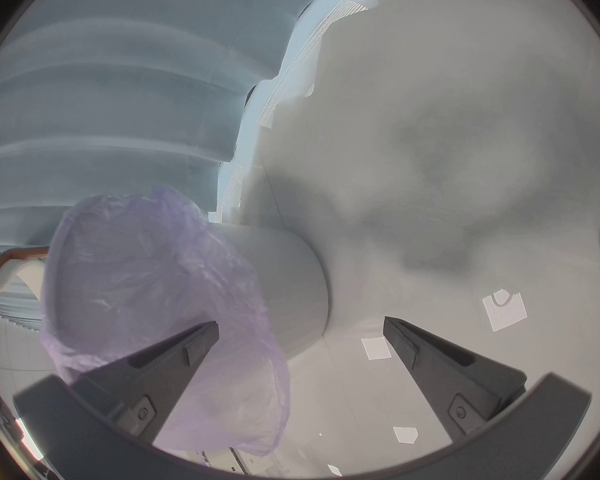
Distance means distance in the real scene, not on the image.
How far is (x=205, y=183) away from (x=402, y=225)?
47.7 cm

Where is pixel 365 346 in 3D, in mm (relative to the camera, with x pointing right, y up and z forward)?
(66, -108, 161)

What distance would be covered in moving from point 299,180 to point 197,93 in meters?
0.285

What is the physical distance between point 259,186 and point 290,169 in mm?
100

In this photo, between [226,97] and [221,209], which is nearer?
[226,97]

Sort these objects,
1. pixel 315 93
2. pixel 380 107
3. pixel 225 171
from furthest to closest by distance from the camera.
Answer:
pixel 225 171, pixel 315 93, pixel 380 107

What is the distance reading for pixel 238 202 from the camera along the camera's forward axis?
0.409 meters

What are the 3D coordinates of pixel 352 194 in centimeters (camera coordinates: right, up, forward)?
(5.3, 4.7, 17.7)

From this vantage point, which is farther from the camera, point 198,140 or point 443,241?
point 198,140

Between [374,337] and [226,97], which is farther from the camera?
[226,97]

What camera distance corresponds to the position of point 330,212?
0.199m

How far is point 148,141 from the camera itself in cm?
24.5

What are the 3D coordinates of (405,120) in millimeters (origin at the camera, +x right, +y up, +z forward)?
(94, 106, 127)

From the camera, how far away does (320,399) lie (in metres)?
0.203

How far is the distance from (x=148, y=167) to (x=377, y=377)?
56.3cm

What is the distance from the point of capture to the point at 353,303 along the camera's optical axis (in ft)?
0.574

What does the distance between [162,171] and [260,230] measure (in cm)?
36.3

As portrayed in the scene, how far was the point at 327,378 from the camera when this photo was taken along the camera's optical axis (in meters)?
0.196

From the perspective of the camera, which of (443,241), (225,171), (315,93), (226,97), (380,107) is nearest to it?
(443,241)

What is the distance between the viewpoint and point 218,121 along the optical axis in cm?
31.2

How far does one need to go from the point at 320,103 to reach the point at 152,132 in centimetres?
30.2

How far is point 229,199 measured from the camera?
45.2 cm

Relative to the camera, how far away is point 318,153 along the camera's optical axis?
21.3cm
